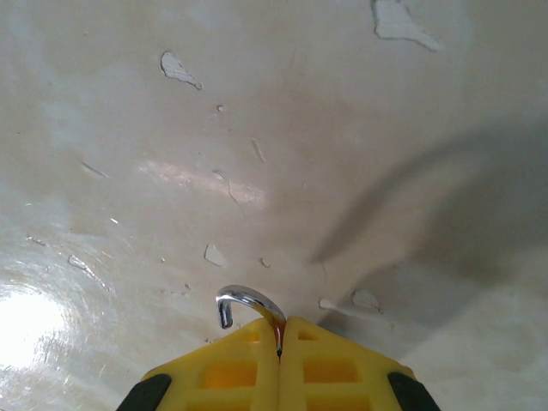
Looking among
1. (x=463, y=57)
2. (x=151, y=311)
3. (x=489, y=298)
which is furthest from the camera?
(x=151, y=311)

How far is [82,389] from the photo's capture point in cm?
15.5

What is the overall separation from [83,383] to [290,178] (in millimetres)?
143

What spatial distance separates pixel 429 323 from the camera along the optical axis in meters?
0.098

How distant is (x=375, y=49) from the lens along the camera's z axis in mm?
73

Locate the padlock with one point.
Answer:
[249,302]

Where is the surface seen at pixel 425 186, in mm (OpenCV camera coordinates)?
(37, -5, 82)

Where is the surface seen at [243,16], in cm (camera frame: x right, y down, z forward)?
(-0.7, -4.2, 7.6)

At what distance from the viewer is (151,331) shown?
0.127 meters

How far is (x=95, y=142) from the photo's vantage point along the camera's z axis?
0.098m

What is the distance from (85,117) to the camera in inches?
3.76

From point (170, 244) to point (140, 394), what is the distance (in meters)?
0.055

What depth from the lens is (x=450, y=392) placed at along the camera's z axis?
0.349 ft

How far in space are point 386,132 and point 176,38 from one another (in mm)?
55

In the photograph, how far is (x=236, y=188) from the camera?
0.094m

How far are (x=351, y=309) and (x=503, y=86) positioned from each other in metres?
0.069

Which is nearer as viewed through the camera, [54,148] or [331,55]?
[331,55]

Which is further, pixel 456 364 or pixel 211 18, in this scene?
pixel 456 364
